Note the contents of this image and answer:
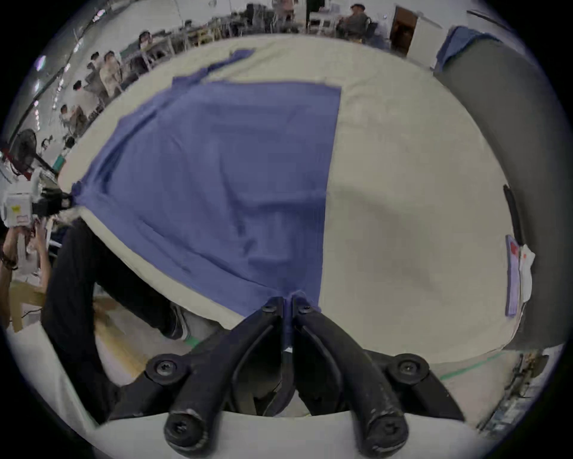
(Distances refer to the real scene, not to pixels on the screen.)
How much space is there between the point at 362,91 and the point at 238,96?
0.251 m

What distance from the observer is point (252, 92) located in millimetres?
251

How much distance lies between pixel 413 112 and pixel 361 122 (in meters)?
0.184

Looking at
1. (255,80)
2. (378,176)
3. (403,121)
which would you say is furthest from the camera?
(255,80)

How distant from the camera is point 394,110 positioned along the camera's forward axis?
0.761 ft

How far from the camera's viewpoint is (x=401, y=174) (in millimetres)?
181

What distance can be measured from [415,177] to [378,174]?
2.24 inches

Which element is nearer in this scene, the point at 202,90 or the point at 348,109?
the point at 348,109

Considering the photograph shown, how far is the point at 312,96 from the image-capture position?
0.236 metres

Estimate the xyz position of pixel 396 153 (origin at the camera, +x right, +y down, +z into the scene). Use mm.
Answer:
(154, -106, 188)

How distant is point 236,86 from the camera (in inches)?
10.40

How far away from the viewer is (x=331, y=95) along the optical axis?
23.8cm

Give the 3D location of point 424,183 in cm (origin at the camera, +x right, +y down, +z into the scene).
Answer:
(18.7, -6.3, 17.5)

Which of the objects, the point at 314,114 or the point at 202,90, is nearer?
the point at 314,114

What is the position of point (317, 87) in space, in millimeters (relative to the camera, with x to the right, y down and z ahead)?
(62, -278, 251)

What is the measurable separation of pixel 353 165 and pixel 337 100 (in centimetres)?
14.9

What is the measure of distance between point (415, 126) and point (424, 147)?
6.5 centimetres

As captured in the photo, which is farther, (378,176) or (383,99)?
(383,99)

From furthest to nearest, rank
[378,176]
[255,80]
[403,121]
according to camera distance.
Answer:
[255,80], [403,121], [378,176]

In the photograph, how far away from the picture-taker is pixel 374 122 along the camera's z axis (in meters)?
0.212

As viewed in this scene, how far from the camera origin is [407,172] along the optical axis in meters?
0.180

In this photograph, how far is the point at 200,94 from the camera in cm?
26.8
